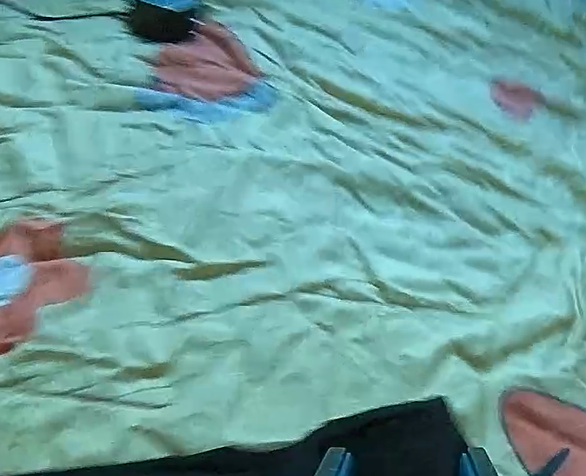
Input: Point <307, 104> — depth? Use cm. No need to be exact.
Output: 45
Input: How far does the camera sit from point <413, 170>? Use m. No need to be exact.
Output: 0.39
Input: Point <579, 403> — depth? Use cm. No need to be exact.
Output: 26
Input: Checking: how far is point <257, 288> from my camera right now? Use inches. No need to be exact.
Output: 12
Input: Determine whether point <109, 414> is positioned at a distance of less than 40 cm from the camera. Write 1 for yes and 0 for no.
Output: 1
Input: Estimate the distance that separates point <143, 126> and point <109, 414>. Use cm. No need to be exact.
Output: 23
